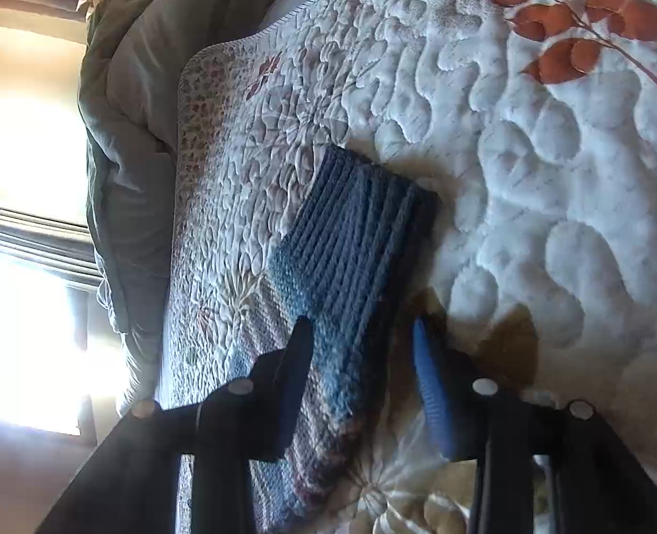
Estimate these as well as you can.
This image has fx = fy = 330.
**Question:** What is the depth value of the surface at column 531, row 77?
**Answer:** 92 mm

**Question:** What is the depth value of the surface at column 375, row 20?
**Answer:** 174 mm

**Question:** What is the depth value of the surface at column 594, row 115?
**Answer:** 72 mm

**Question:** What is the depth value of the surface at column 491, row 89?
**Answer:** 108 mm

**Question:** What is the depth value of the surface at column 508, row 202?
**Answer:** 101 mm

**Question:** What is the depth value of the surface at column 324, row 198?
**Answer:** 178 mm

